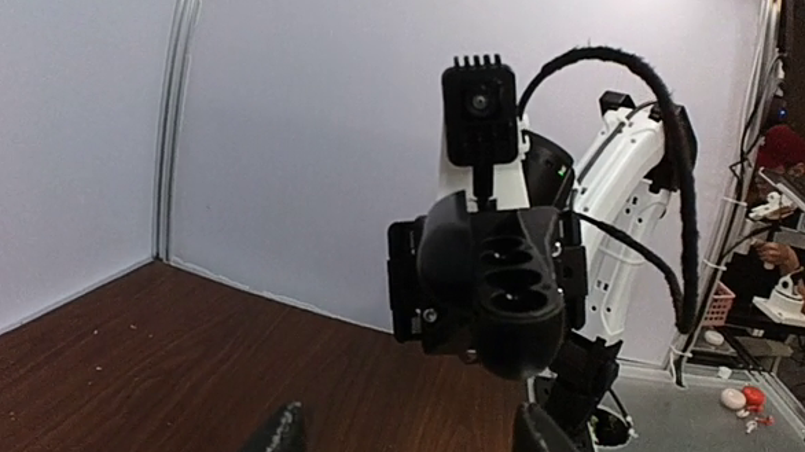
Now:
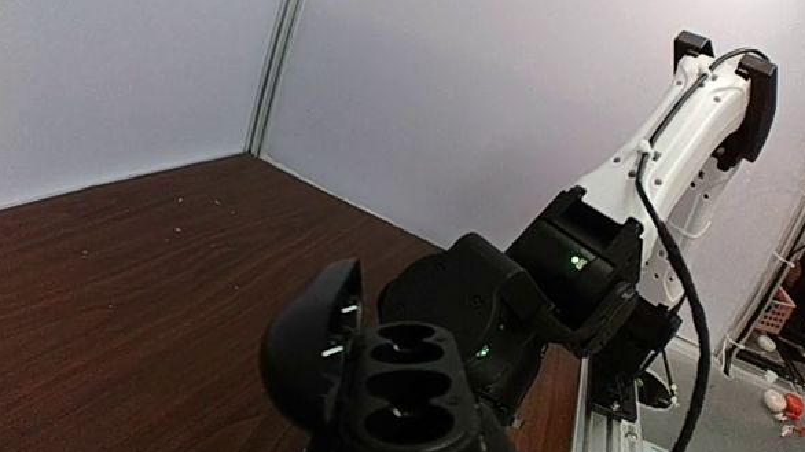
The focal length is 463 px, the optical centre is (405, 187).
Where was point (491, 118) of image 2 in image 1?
[392, 187]
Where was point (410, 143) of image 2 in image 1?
[315, 225]
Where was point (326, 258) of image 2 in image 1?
[252, 368]
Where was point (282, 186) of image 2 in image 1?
[196, 291]
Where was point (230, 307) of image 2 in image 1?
[167, 447]
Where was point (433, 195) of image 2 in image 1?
[349, 273]
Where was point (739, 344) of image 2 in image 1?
[686, 352]
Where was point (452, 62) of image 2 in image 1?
[343, 136]
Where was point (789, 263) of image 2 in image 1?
[720, 267]
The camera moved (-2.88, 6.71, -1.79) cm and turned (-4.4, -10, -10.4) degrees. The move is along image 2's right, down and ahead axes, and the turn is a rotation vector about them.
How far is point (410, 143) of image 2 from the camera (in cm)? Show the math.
Match in image 1: (315, 225)
Lens distortion: small
Without the rotation = (315, 225) rotated by (4.4, 10, 10.4) degrees = (395, 180)
Disparity in y = 180 - 143 = 37 px
Pixels from centre = 180 - 187 = -7 px
Depth = (focal length · move down - pixels from centre · move ahead) / disparity = (463 · 6.71 - (-7) · (-1.79)) / 37 = (3106.73 - 12.53) / 37 = 3094.2 / 37 = 83.6 cm
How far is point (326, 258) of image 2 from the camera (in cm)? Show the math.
Match in image 1: (252, 368)
Lens distortion: too large to triangulate
Depth by eye ≈ 62.8 cm
